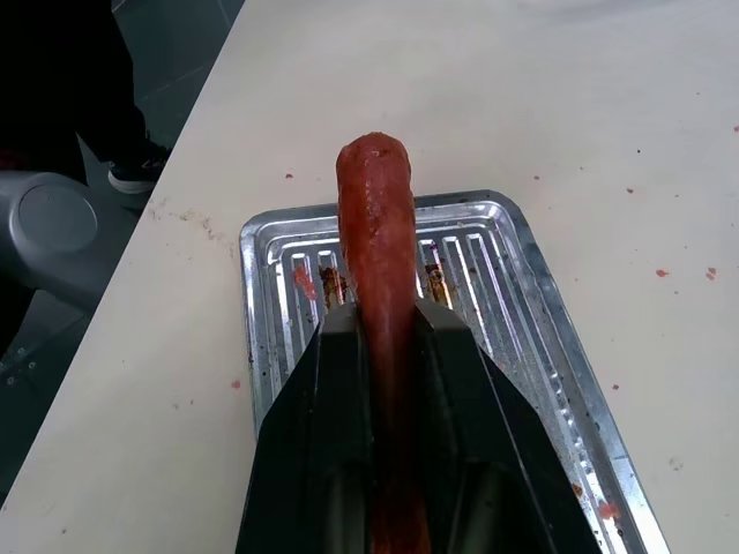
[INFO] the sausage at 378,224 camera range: 3.5 inches
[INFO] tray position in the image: 555,346
